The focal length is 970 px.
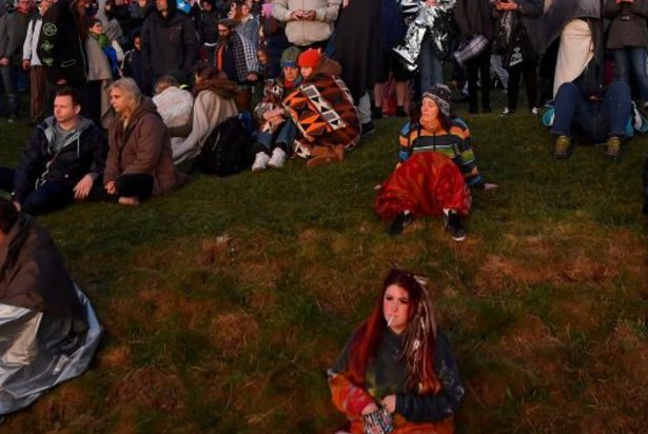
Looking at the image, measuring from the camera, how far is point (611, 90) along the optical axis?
9.93 m

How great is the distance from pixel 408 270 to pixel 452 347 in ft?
3.84

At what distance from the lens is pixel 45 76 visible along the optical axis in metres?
13.3

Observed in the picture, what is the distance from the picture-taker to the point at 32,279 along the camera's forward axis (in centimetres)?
649

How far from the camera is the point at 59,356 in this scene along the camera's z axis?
22.2 feet

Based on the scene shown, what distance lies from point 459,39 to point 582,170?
3616 millimetres

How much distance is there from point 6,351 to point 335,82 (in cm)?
492

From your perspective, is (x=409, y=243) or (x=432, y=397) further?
(x=409, y=243)

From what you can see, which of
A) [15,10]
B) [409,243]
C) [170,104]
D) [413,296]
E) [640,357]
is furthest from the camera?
[15,10]

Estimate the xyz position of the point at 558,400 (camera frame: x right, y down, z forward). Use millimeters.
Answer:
(1527, 1196, 6293)

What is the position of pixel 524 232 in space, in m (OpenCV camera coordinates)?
(1.65, 0.13, 7.95)

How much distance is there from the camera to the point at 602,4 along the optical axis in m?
11.0

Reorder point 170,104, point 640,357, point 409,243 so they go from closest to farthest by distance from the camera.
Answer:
1. point 640,357
2. point 409,243
3. point 170,104

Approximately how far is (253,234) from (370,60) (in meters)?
3.96

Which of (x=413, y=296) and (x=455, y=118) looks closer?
(x=413, y=296)

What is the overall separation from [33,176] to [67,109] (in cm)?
71

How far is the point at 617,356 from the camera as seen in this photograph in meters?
6.59

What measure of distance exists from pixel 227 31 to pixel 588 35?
689 centimetres

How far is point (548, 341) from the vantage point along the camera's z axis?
678cm

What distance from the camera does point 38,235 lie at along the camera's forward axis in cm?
665

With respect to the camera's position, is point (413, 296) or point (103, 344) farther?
point (103, 344)

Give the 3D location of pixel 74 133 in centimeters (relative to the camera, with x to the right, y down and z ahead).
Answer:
(-229, -79, 929)

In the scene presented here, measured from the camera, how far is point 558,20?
11.3 metres
